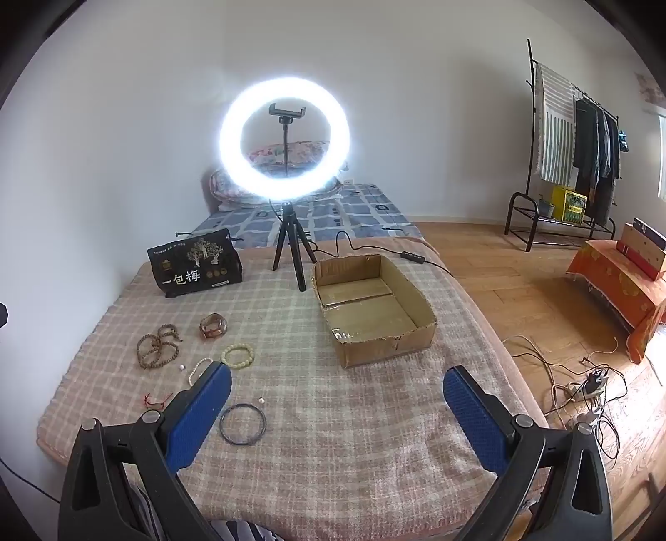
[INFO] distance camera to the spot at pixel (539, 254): 142.0 centimetres
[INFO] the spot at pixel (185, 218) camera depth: 103.5 centimetres
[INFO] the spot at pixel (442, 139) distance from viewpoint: 153.7 centimetres
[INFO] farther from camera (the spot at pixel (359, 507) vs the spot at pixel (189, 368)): The spot at pixel (189, 368)
